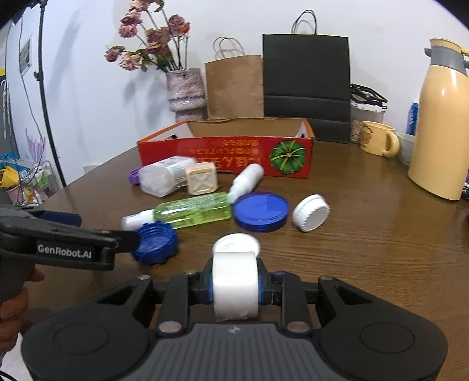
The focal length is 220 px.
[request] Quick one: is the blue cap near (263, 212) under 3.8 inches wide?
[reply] Yes
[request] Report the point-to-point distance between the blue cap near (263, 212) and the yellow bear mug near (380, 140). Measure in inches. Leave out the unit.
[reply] 17.1
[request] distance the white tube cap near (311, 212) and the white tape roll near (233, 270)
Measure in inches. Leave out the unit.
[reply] 5.4
